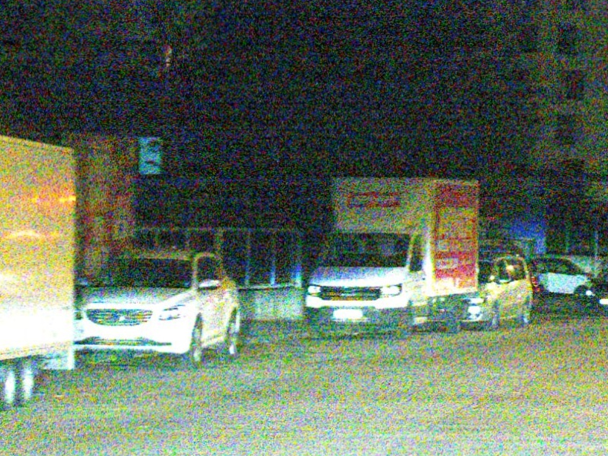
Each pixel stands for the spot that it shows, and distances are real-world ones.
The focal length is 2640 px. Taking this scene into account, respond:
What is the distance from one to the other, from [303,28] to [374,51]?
10.6ft

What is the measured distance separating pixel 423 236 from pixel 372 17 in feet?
29.9

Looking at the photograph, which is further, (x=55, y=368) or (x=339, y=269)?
(x=339, y=269)

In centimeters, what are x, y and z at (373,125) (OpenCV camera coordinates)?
(158, -230, 6011)

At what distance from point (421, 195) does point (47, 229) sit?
26.4 m

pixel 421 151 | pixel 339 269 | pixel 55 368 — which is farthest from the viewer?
pixel 421 151

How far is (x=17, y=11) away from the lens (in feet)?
119

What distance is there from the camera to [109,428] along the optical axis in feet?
81.0

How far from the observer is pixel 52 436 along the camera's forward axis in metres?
23.3

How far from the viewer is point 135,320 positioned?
119 ft

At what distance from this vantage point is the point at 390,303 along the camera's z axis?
50.9 m

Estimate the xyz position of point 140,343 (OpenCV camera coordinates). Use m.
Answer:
(-2.25, 1.58, 36.39)

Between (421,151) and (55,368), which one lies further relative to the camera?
(421,151)

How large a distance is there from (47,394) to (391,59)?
113 ft

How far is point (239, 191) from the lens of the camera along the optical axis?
2345 inches

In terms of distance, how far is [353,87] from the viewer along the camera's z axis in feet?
204

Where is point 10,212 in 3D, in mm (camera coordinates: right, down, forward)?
(-2804, -151, 25393)

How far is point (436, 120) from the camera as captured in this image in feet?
198

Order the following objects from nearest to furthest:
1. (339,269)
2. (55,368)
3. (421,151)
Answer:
(55,368) → (339,269) → (421,151)

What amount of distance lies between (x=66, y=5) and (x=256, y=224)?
23343 mm

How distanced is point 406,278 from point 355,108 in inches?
492

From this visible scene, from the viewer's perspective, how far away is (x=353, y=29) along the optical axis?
6445 cm
